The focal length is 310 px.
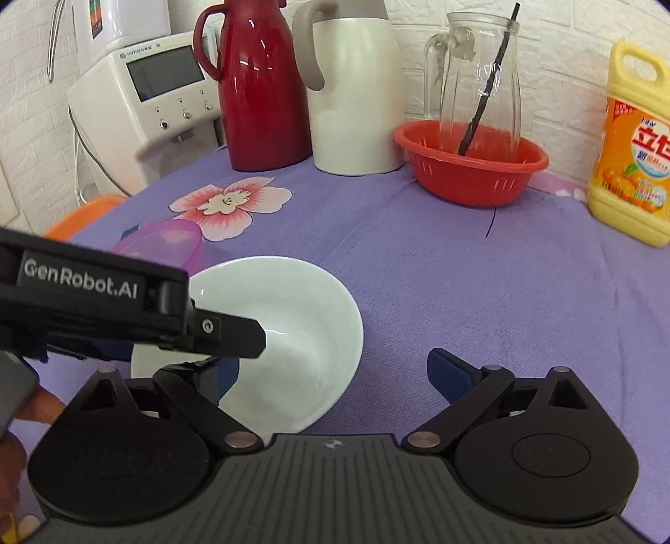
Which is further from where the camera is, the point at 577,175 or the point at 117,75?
the point at 117,75

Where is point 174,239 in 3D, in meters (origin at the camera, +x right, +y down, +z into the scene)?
(-0.137, -0.028, 0.241)

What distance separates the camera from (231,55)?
349mm

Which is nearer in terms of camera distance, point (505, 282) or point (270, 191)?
point (505, 282)

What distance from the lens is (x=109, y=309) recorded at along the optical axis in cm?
6.4

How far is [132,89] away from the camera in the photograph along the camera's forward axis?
1.337 feet

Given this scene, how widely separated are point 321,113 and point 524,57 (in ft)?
0.98

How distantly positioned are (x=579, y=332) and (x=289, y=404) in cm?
20.2

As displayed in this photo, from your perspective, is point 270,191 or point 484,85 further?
point 270,191

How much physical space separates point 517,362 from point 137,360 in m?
0.21

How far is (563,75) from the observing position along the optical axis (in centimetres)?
27.3

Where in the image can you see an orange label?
(632, 159)

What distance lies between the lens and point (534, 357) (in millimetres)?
164

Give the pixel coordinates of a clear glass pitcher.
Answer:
(482,80)

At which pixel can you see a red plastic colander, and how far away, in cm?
[471,168], 25.8 cm

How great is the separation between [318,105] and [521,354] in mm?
341

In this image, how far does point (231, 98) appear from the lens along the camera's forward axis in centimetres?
39.1

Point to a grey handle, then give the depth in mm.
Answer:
(312, 59), 273 mm

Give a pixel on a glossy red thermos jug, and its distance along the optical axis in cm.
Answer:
(260,92), 37.8 cm

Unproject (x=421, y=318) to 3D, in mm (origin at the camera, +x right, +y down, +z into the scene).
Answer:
(57, 30, 200)

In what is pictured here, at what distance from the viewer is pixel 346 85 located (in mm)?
313

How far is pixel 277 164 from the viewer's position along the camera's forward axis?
438mm

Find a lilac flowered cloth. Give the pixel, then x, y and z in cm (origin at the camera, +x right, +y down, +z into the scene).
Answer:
[440, 268], at (8.3, -0.3, 23.7)
